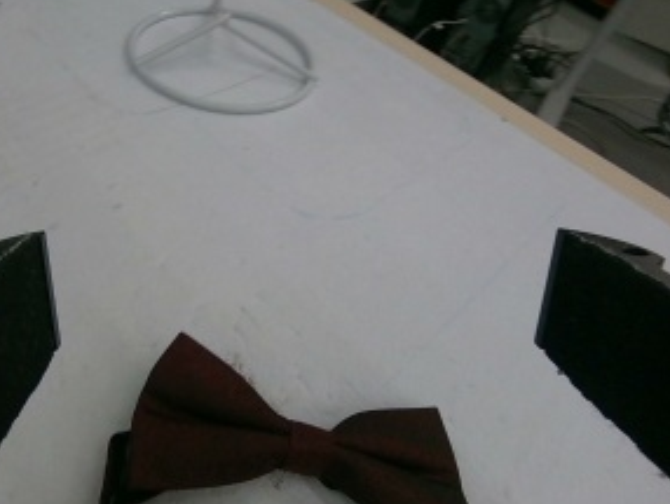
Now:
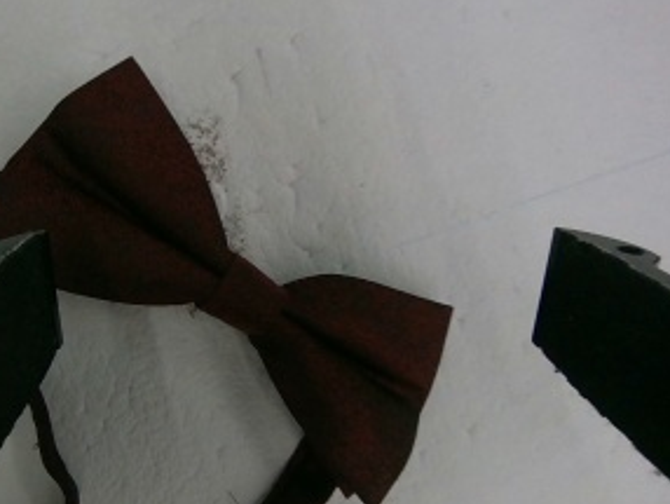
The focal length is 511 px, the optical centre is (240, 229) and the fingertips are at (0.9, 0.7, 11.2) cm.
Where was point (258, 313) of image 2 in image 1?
[321, 447]
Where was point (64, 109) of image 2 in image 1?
[155, 374]
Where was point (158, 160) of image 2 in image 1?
[219, 381]
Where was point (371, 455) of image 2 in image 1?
out of view
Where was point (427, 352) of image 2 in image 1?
[439, 442]
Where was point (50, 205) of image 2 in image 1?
[164, 437]
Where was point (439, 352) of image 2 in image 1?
[447, 441]
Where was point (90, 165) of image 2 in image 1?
[180, 402]
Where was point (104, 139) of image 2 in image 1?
[184, 382]
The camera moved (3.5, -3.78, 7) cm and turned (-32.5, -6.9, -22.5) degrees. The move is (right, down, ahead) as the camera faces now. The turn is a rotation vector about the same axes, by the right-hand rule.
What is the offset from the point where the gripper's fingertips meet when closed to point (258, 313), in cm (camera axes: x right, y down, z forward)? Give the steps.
Match in image 1: (321, 447)
Lens distortion: small
Without the rotation = (321, 447) rotated by (32.5, 6.9, 22.5) degrees = (347, 178)
Disparity in y = 178 - 313 = -135 px
Pixels from centre = 178 - 229 = -51 px
Depth = (focal length * move down - pixels from centre * move ahead) / disparity = (511 * (-3.78) - (-51) * 7) / (-135) = (-1931.58 - (-357)) / (-135) = -1574.58 / (-135) = 11.7 cm
Right of the camera = (x - centre x) * depth / focal length = (258 - 240) * 11.7 / 511 = 0.4 cm
Down from the camera = (y - centre y) * depth / focal length = (313 - 229) * 11.7 / 511 = 1.9 cm
Offset = (right, down, depth) - fingertips = (0.4, 1.9, 11.7) - (0.9, 0.7, 11.2) = (-0.5, 1.2, 0.5) cm
Would the fingertips close on that exact spot? maybe
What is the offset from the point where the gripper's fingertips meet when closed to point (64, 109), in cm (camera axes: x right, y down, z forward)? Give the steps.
Match in image 1: (155, 374)
Lens distortion: small
Without the rotation = (155, 374) rotated by (32.5, 6.9, 22.5) degrees = (225, 51)
Disparity in x = 225 - 64 = 161 px
Pixels from centre = 225 - 240 = -15 px
Depth = (focal length * move right - pixels from centre * move ahead) / disparity = (511 * 3.5 - (-15) * 7) / 161 = (1788.5 - (-105)) / 161 = 1893.5 / 161 = 11.8 cm
Right of the camera = (x - centre x) * depth / focal length = (64 - 240) * 11.8 / 511 = -4.1 cm
Down from the camera = (y - centre y) * depth / focal length = (109 - 229) * 11.8 / 511 = -2.8 cm
Offset = (right, down, depth) - fingertips = (-4.1, -2.8, 11.8) - (0.9, 0.7, 11.2) = (-5.0, -3.5, 0.6) cm
Would the fingertips close on that exact spot? no
